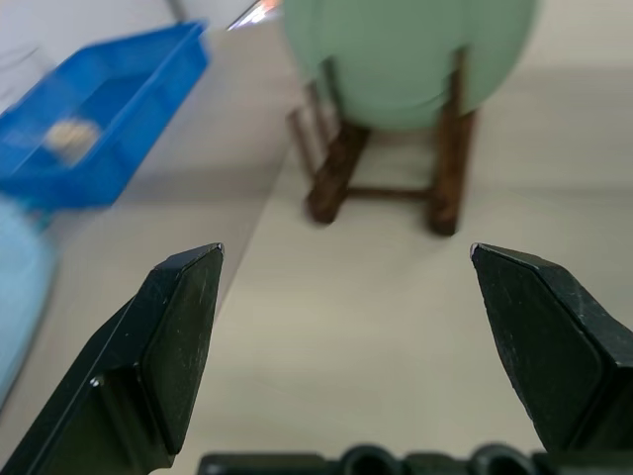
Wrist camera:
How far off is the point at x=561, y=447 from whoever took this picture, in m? 0.068 m.
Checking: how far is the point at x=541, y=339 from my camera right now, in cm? 7.3 cm.
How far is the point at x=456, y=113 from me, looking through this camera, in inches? 11.6 in.
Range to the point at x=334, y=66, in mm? 309 mm.
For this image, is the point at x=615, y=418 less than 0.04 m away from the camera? No.
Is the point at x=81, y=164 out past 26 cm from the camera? Yes.
